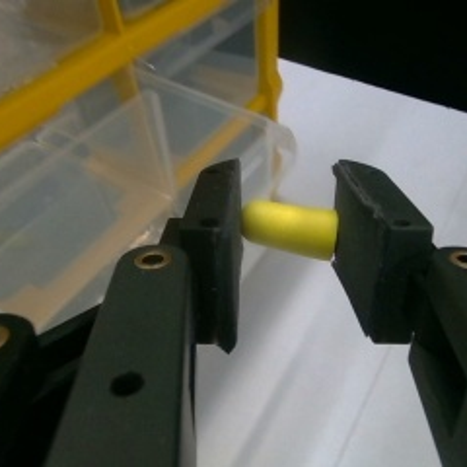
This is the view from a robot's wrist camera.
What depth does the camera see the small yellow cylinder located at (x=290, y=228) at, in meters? Looks like 0.10 m.
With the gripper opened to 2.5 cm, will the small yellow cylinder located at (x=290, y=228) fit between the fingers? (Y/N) Y
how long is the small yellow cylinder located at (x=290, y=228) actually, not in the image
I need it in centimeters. Best guess, 2 cm.
